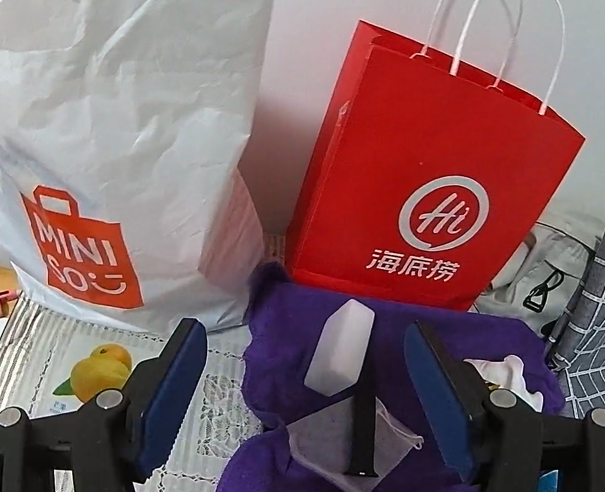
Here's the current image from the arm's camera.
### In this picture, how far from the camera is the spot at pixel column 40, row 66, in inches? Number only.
4.8

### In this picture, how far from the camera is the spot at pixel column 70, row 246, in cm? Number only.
19.9

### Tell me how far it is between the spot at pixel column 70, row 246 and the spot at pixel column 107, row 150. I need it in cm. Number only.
7.8

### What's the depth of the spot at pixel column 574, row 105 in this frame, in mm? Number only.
353

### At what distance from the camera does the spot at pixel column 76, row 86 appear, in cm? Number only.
13.4

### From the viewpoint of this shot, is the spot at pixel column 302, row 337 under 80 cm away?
yes

